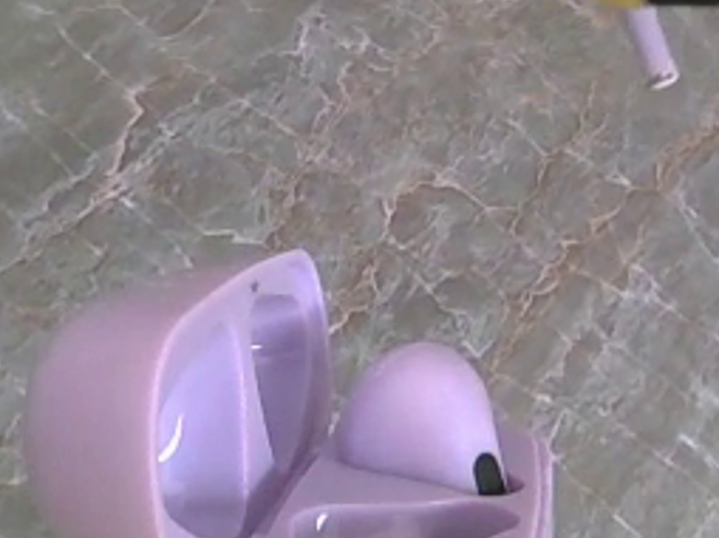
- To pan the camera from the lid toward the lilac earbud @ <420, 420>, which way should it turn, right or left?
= right
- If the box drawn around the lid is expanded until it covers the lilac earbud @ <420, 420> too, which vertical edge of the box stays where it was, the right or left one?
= left
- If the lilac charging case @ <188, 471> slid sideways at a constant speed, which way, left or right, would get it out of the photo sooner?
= left
